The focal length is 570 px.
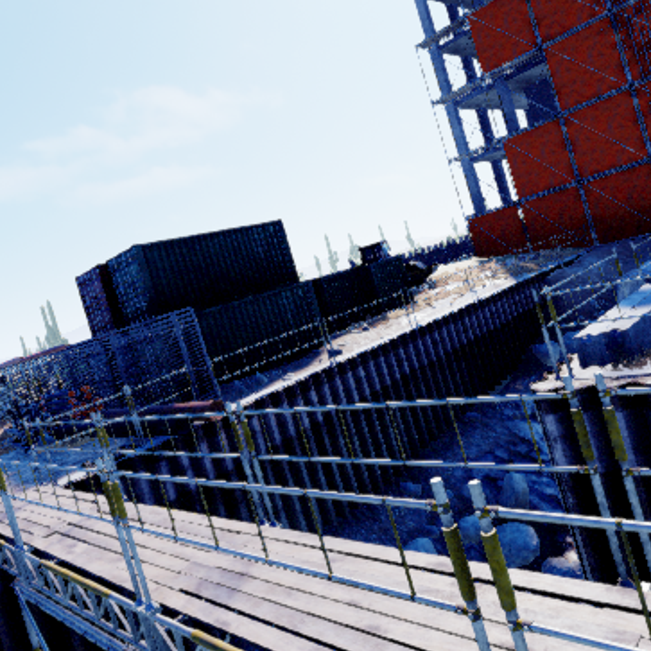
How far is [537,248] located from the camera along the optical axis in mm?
34534

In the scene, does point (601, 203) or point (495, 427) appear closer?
point (495, 427)

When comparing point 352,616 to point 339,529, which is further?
point 339,529

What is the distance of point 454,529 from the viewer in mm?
2622

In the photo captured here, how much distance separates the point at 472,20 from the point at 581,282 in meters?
18.6

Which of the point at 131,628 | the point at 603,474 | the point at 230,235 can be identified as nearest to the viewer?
the point at 131,628

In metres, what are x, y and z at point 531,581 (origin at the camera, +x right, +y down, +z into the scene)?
(1.43, 1.74, 4.01)

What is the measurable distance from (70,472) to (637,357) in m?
11.4

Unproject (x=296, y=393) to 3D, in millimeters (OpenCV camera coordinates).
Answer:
(-707, 1753, 15605)

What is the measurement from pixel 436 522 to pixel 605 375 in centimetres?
963

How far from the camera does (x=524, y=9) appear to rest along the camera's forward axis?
3104cm

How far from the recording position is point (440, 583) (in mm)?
4412

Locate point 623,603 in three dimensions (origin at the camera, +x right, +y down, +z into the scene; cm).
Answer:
(181, 166, 351)

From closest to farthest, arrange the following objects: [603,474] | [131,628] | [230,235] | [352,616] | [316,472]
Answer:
[352,616]
[131,628]
[603,474]
[316,472]
[230,235]

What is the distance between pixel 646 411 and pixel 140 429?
10.2 meters

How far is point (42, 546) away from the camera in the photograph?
27.2 feet

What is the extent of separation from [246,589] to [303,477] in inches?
405

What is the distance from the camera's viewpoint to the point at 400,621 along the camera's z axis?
4.09m

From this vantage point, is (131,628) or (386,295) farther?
(386,295)

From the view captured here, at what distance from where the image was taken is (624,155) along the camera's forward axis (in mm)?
29487

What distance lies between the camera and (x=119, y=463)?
12519 mm

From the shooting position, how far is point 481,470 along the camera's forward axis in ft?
58.5

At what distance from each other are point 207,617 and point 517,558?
12.1 metres
